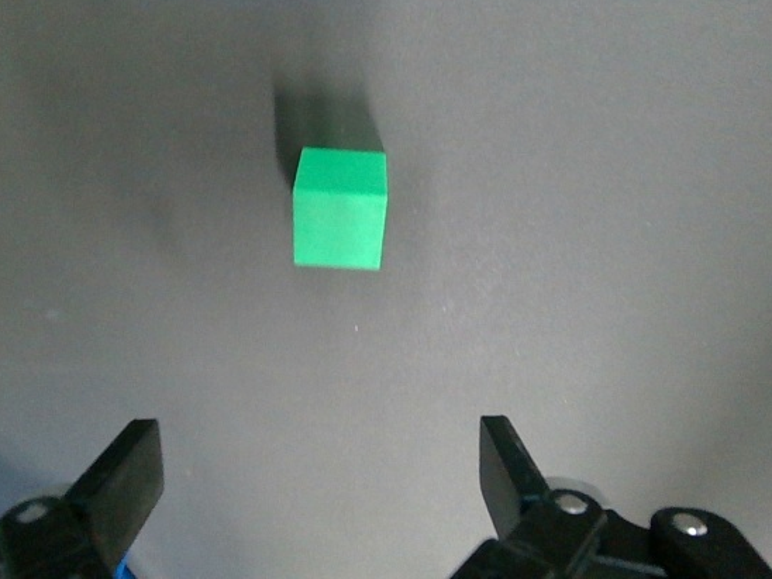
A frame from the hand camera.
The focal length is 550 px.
Question: Planning a pinch grasp on the green cube at x=341, y=183: how wide is it? Reply in plain English.
Answer: Something like 1.3 inches.

Question: Please report the distance between the lens and the green cube at x=341, y=183. Reply in plain English.
Answer: 8.1 inches from the camera.

